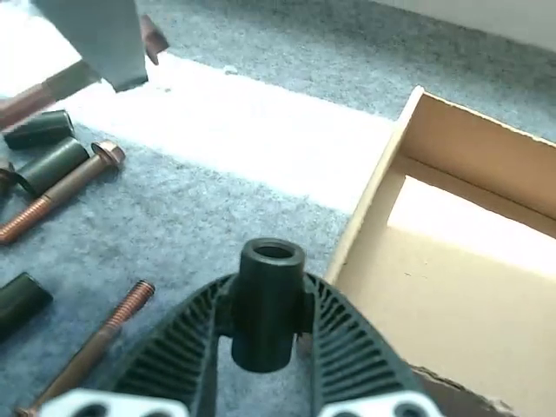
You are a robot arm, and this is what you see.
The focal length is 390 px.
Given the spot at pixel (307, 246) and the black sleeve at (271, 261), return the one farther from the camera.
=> spot at pixel (307, 246)
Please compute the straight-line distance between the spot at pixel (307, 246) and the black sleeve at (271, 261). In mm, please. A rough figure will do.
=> 114
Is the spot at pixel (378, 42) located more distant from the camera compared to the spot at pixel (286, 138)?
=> yes
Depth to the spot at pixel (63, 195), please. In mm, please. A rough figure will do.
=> 206
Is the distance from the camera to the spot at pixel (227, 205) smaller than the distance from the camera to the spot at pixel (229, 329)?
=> no
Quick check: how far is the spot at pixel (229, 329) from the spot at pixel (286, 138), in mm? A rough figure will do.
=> 175
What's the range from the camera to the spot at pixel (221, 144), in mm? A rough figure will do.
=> 252
